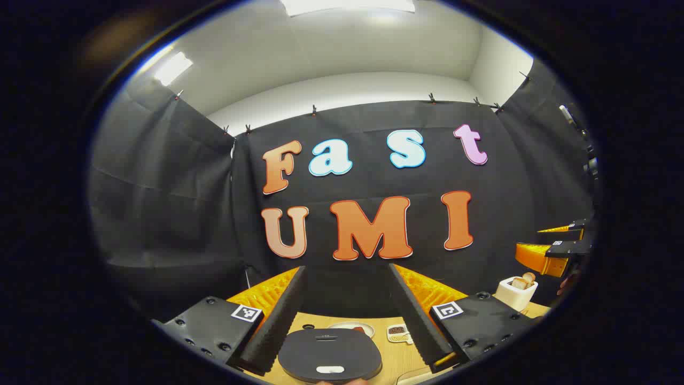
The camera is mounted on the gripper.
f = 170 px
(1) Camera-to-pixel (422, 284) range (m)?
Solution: ~0.096 m
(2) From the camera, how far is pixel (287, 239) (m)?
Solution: ~0.841 m
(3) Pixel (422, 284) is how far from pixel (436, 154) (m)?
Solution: ~0.778 m
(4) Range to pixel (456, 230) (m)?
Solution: ~0.605 m
